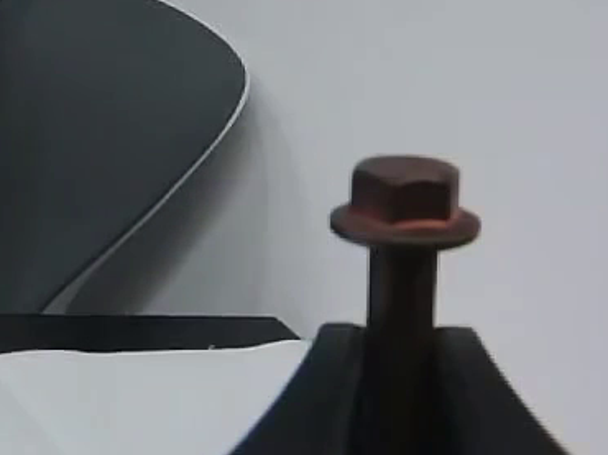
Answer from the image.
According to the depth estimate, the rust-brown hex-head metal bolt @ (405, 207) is 10 cm from the camera.
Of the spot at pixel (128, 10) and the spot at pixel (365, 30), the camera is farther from the spot at pixel (128, 10).
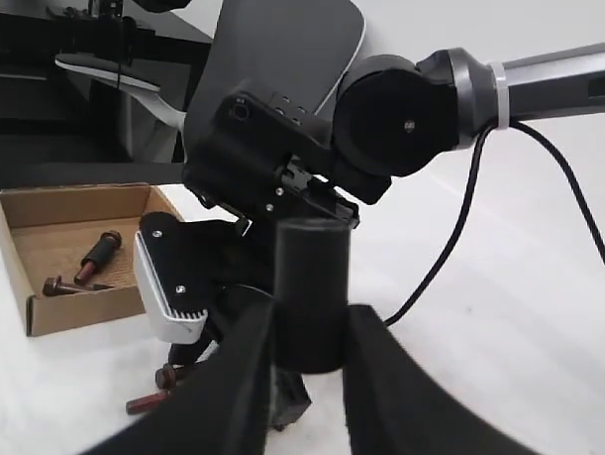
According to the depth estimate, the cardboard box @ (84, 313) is 39 cm from the camera.
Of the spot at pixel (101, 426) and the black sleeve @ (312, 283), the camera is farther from the spot at pixel (101, 426).
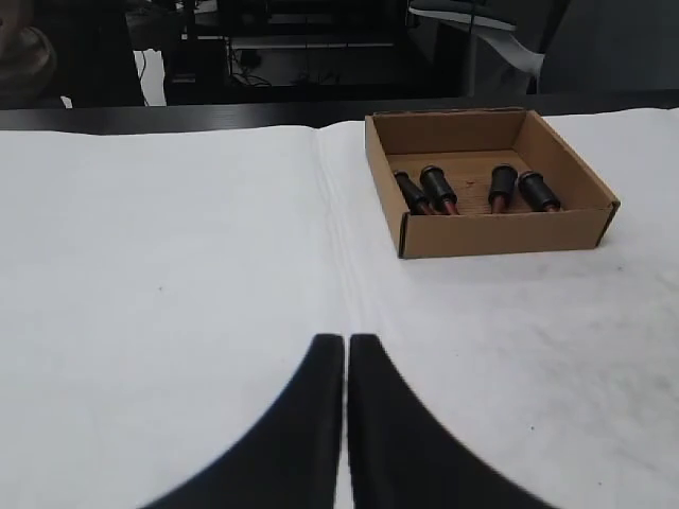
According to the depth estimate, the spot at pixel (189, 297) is 33 cm from the camera.
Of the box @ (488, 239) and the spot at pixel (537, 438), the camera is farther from the box @ (488, 239).
